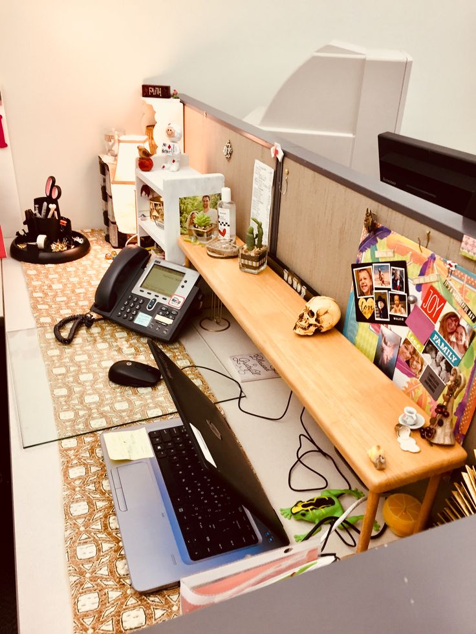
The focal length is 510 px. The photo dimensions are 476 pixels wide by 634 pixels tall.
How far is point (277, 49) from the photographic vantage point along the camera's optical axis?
229 cm

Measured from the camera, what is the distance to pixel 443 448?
2.74 ft

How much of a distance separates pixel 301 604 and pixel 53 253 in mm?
1823

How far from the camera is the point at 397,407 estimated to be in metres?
0.93

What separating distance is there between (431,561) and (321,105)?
1824mm

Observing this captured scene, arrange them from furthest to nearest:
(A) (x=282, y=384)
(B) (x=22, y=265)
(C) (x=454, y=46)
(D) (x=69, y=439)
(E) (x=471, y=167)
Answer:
(C) (x=454, y=46) → (B) (x=22, y=265) → (A) (x=282, y=384) → (D) (x=69, y=439) → (E) (x=471, y=167)

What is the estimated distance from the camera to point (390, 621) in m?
0.31

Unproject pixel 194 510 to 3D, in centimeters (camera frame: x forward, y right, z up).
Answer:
(98, -8, -37)

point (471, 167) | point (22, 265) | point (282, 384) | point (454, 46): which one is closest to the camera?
point (471, 167)

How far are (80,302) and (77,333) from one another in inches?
7.3

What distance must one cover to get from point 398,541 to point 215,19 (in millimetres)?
2251

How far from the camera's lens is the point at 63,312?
1.62 meters

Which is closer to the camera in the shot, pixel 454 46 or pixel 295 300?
pixel 295 300

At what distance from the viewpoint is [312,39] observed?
235 cm

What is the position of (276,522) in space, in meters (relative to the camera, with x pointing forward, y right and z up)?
(0.93, 0.07, -0.37)

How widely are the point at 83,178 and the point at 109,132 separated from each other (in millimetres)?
224

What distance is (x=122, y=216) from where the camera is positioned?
2.00 m

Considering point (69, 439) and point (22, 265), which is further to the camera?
point (22, 265)

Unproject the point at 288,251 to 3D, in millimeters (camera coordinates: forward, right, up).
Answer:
(1381, 136, 177)

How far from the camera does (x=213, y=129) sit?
5.77 feet

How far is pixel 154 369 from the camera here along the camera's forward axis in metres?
1.34

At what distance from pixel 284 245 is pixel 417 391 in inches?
23.7

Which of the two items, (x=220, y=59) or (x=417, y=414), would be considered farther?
(x=220, y=59)
